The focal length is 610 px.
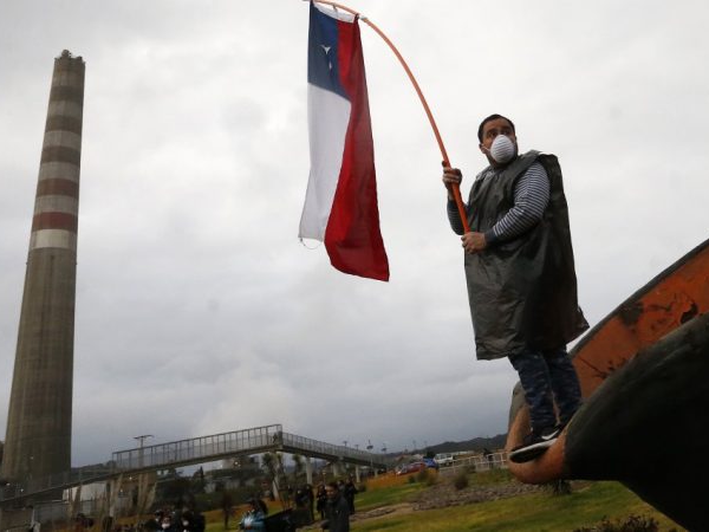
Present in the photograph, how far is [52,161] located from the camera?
48832 mm

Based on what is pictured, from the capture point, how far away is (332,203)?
4454 mm

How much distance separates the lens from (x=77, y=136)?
5092 cm

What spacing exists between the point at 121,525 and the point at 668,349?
63.3 feet

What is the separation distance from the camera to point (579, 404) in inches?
118

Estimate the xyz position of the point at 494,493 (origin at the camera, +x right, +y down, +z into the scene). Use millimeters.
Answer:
(4391, 7126, 18991)

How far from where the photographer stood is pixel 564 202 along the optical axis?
3062mm

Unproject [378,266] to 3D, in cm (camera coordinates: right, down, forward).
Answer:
(17, 0, 428)

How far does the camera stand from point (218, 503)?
4187 centimetres

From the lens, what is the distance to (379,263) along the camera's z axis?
430 cm

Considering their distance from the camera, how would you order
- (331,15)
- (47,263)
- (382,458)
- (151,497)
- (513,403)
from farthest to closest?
(382,458) → (47,263) → (151,497) → (331,15) → (513,403)

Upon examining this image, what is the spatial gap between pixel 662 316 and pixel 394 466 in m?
64.7

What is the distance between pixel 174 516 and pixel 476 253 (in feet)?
48.1

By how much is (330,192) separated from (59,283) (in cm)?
4726

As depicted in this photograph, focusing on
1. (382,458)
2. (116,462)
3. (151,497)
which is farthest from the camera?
(382,458)

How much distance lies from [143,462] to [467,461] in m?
19.9

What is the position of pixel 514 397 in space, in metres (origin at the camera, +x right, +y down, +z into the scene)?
(0.94, 0.77, 3.55)

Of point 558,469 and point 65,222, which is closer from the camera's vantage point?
point 558,469

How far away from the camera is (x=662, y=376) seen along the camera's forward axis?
2.12 m

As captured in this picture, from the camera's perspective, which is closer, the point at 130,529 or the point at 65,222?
the point at 130,529

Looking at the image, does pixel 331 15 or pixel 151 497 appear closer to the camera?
pixel 331 15

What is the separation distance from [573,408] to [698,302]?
1.17 metres

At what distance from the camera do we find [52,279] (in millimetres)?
46106
